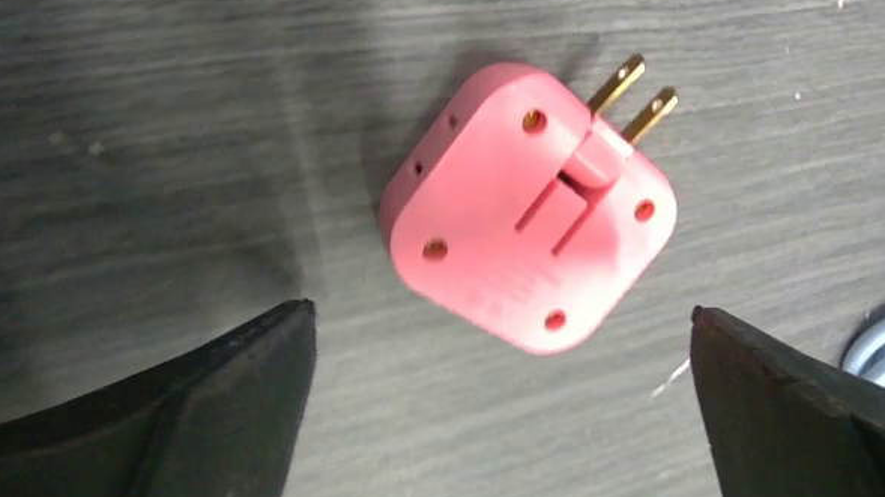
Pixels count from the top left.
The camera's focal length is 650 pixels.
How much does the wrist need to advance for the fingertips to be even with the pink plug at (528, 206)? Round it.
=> 2 centimetres
